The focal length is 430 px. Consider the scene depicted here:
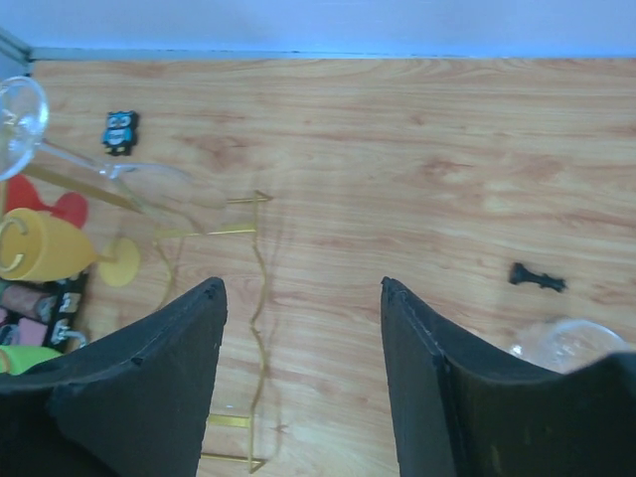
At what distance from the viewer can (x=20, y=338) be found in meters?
0.64

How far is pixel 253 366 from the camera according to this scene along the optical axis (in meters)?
0.55

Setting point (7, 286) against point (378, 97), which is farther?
point (7, 286)

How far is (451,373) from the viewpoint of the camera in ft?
0.23

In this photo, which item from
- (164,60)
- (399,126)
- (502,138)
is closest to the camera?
(502,138)

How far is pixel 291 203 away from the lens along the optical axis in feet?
1.90

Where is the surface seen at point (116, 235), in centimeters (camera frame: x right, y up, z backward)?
(-30.9, 0.6, -65.2)

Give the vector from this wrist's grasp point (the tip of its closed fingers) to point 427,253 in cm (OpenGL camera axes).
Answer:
(14.0, -0.1, -36.7)

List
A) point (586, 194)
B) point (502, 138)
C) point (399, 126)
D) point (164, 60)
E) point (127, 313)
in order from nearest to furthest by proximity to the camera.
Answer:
point (586, 194) → point (502, 138) → point (399, 126) → point (127, 313) → point (164, 60)

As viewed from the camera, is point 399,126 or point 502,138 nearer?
point 502,138

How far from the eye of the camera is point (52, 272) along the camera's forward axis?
1.641 feet

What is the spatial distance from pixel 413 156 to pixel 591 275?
0.794ft

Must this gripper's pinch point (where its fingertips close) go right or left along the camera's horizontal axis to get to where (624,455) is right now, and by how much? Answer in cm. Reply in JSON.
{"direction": "right", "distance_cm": 3.0}

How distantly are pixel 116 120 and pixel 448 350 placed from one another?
2.330 ft

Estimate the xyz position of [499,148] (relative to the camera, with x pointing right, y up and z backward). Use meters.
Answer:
(0.220, 0.109, -0.515)

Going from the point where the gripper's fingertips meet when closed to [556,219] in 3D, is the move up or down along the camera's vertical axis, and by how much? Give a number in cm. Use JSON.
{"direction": "up", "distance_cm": 3.9}

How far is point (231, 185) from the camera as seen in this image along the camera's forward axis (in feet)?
2.01

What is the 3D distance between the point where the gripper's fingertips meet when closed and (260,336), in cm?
42.7

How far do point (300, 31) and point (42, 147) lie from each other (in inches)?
16.53

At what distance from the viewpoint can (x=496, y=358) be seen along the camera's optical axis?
0.256 ft

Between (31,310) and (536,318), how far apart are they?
0.68 metres

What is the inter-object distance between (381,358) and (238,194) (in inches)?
11.57

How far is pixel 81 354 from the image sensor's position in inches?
3.29

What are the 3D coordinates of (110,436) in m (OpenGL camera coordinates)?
(-0.034, -0.033, -0.070)

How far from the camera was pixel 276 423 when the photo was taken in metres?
0.53

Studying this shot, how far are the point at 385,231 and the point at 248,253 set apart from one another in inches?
7.37

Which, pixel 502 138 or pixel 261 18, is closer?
pixel 502 138
